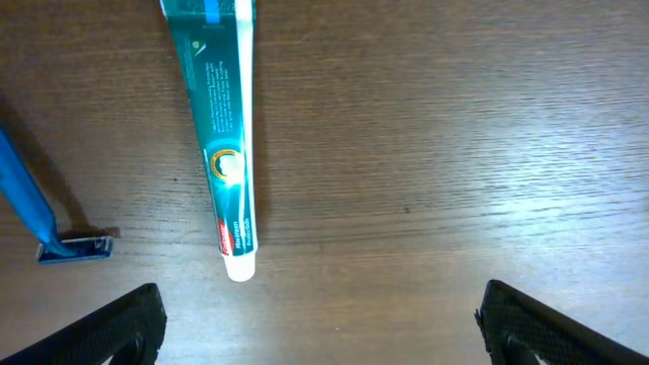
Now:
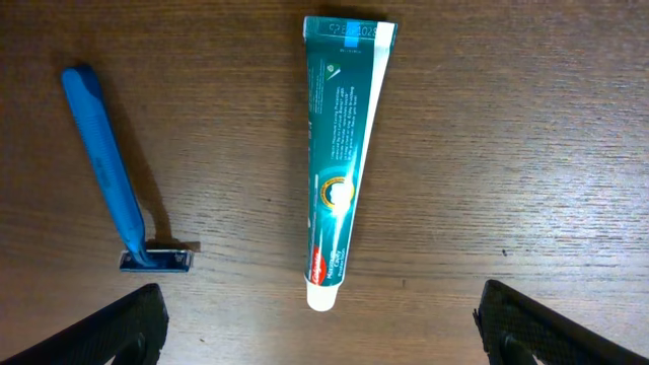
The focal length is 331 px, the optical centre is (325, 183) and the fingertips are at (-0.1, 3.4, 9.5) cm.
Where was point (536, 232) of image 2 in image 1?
[432, 188]
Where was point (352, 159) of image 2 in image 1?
[235, 131]
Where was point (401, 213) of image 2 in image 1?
[302, 181]
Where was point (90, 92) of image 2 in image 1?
out of view
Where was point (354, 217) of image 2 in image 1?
[254, 188]
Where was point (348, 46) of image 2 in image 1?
[210, 22]
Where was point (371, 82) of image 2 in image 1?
[239, 55]
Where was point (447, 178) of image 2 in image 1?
[338, 144]
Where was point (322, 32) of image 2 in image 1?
[182, 10]
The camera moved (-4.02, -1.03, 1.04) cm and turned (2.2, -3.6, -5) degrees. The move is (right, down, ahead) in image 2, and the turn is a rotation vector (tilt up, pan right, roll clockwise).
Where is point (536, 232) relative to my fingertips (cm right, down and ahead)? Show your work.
In image 1: (432, 188)
Lens distortion: small
With the camera's turn undone = (432, 188) rotated by (-2.2, 3.6, 5) degrees = (454, 211)
Disparity in x = 454 − 536 = -82 px
Pixels from centre = 454 − 325 = 129 px
Depth = (focal length × move right − pixels from centre × move ahead) ÷ disparity = (331 × (-4.02) − 129 × 1.04) ÷ (-82) = (-1330.62 − 134.16) ÷ (-82) = -1464.78 ÷ (-82) = 17.9 cm
Right of the camera ≈ 11.7 cm
Down from the camera ≈ 2.7 cm
Offset = (right, down, depth) − fingertips = (11.7, 2.7, 17.9) − (-0.1, 3.4, 9.5) = (11.8, -0.7, 8.4) cm
If I closed now, would that point be between the fingertips? no
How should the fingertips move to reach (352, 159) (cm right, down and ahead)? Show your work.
In image 1: (235, 131)
Lens distortion: small
With the camera's turn undone = (235, 131) rotated by (-2.2, 3.6, 5) degrees = (262, 138)
Disparity in x = 262 − 352 = -90 px
Pixels from centre = 262 − 325 = -63 px
Depth = (focal length × move right − pixels from centre × move ahead) ÷ disparity = (331 × (-4.02) − (-63) × 1.04) ÷ (-90) = (-1330.62 − (-65.52)) ÷ (-90) = -1265.1 ÷ (-90) = 14.1 cm
Right of the camera = (x − centre x) × depth ÷ focal length = (352 − 325) × 14.1 ÷ 331 = 1.2 cm
Down from the camera = (y − centre y) × depth ÷ focal length = (159 − 183) × 14.1 ÷ 331 = -1.0 cm
Offset = (right, down, depth) − fingertips = (1.2, -1.0, 14.1) − (-0.1, 3.4, 9.5) = (1.3, -4.4, 4.6) cm
If I closed now, would that point be between the fingertips? no
